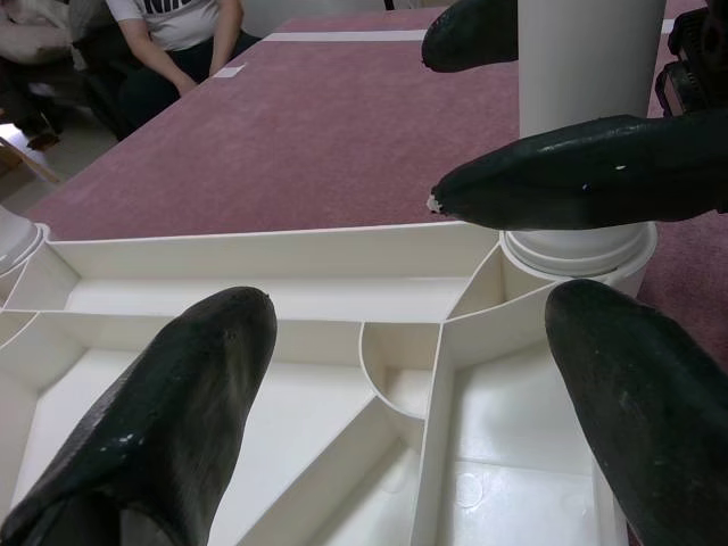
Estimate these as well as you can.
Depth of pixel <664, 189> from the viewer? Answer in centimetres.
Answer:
9.8 centimetres
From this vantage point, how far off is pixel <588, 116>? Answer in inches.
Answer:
4.9 inches
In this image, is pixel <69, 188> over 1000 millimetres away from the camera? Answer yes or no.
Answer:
no
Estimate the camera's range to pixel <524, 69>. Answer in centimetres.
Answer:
12.9 centimetres
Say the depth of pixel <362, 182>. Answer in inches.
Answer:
13.2 inches
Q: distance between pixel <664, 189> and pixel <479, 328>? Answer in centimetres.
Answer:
8.5 centimetres
